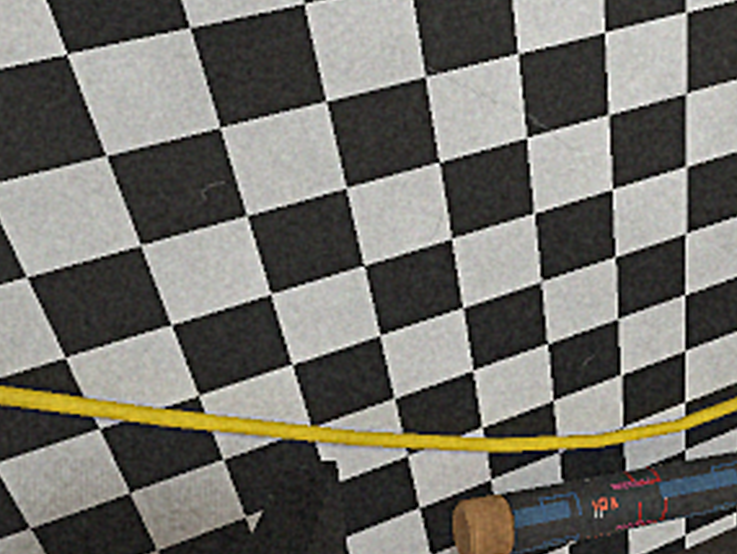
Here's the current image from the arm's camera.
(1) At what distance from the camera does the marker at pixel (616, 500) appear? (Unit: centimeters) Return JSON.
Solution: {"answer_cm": 23.6}
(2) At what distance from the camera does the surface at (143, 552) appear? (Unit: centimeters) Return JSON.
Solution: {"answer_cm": 21.8}
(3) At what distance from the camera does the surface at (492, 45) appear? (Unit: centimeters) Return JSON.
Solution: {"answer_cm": 16.8}
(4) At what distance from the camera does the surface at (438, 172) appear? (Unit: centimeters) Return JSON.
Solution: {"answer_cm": 18.1}
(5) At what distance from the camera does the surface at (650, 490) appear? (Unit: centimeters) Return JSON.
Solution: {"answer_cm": 23.9}
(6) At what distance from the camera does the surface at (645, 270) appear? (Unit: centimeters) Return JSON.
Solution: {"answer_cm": 21.0}
